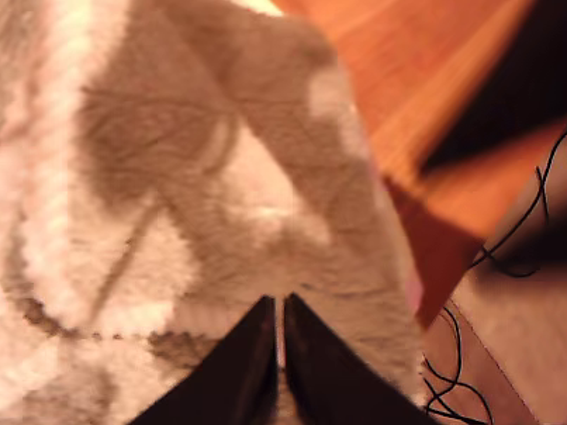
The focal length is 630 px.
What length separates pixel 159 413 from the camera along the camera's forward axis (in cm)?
8.7

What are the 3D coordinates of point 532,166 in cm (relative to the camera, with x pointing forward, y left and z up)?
(38.2, -14.7, 2.7)

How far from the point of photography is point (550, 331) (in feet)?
5.67

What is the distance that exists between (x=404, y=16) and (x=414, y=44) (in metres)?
0.02

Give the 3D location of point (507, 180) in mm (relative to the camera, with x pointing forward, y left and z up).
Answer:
(364, -126, 18)

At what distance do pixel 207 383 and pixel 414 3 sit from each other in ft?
0.97

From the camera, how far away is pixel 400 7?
13.16 inches

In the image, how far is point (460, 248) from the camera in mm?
328

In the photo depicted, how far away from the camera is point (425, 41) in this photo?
343mm

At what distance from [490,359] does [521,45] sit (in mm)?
1509

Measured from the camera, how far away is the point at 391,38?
1.068 feet

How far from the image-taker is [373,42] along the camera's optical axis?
316 millimetres

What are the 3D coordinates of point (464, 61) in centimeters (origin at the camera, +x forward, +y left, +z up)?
(36.1, -10.3, 8.6)

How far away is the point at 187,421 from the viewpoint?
84 millimetres

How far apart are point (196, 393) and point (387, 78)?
25.3cm

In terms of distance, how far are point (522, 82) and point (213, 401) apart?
0.12 metres

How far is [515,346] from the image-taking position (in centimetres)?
162.4
